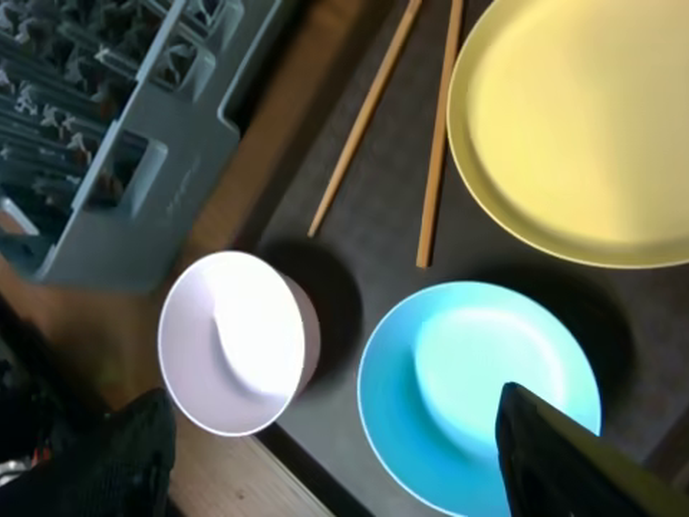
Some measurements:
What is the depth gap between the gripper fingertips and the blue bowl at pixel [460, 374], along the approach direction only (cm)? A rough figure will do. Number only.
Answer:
15
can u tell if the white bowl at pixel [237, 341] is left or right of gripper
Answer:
left
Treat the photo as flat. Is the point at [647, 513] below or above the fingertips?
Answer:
below
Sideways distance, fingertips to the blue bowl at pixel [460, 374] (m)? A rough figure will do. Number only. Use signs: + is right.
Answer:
0.08
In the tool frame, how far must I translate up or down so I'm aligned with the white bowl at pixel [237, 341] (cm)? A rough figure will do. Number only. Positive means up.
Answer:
-14
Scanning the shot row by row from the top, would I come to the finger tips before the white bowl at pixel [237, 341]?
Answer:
no
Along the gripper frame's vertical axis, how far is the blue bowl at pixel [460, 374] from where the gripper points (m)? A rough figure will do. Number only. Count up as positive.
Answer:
-0.11
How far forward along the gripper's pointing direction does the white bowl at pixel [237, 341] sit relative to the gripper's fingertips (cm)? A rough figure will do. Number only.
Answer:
23
